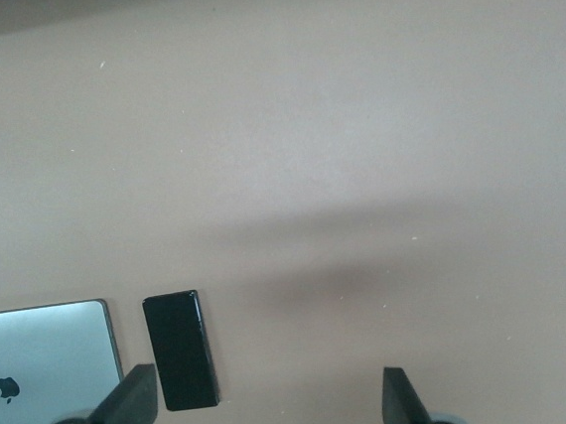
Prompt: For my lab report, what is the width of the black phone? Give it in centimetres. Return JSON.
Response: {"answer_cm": 7.4}

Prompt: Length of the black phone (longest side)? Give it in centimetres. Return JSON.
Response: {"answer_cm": 15.9}

